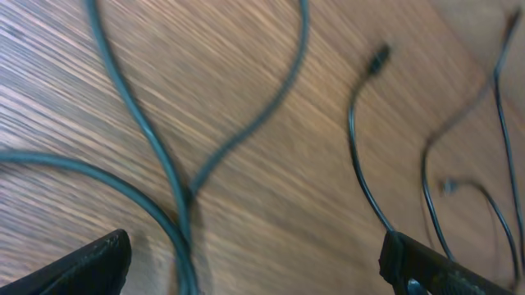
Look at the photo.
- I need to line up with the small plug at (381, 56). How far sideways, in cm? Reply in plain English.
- Estimate: 9.0 cm right.
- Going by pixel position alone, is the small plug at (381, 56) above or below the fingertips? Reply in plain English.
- The small plug at (381, 56) appears above the fingertips in the photo.
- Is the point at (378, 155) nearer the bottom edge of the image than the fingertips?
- No.
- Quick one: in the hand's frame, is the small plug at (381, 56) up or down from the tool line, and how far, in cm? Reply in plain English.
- Nudge it 5.1 cm up.
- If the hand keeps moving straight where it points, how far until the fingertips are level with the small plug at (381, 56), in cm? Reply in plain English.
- Looks like 13.7 cm.
